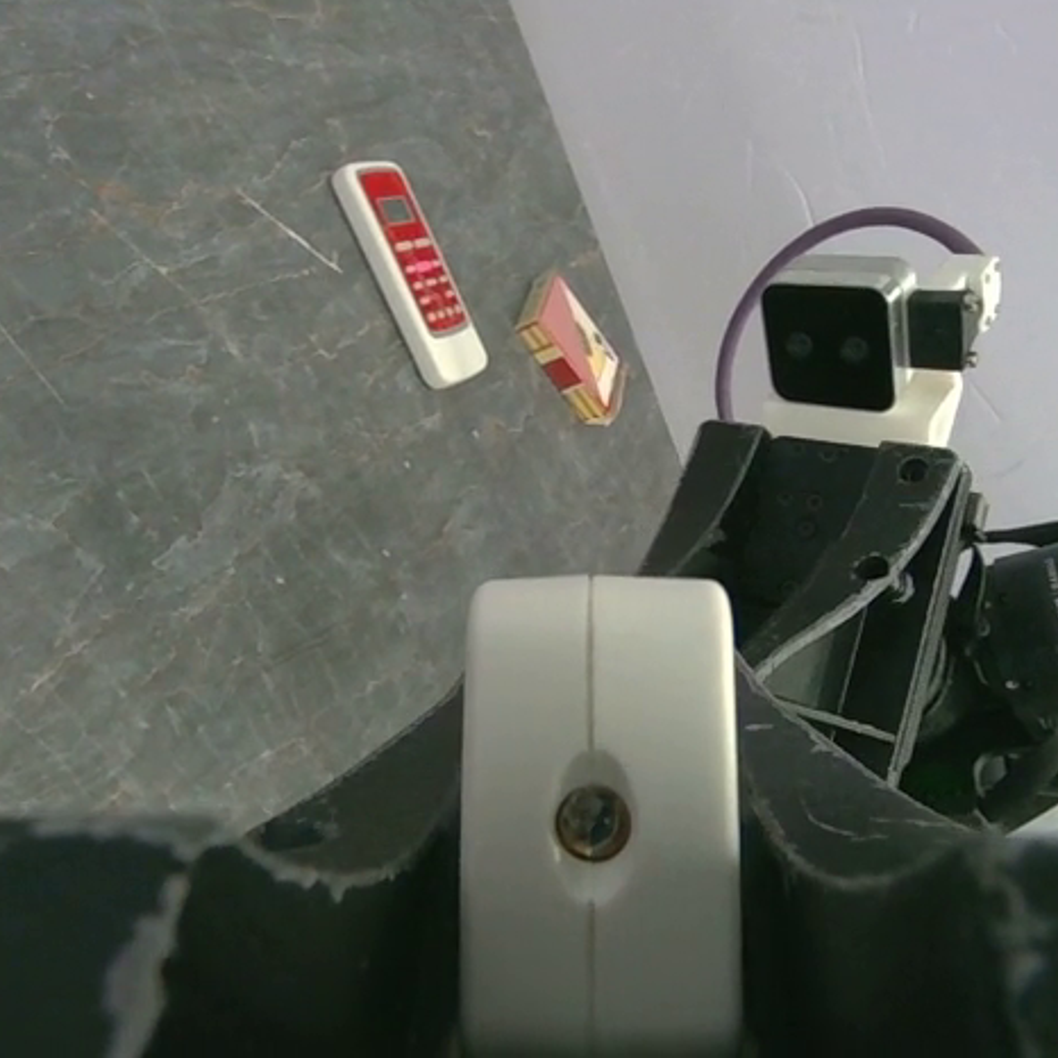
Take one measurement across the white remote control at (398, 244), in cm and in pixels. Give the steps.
Actual size ~ 13.2 cm
Edges: (361, 164), (461, 380)
Apparent size = sqrt((461 - 361)**2 + (380 - 164)**2) = 238 px
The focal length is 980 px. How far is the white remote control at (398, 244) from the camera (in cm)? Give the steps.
Distance from the camera = focal length * actual size / apparent size = 980 * 13.2 / 238 = 54.4 cm
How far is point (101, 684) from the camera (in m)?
0.35
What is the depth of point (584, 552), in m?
0.67
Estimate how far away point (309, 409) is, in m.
0.48
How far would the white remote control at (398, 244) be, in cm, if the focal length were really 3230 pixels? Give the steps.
Distance from the camera = focal length * actual size / apparent size = 3230 * 13.2 / 238 = 179.1 cm
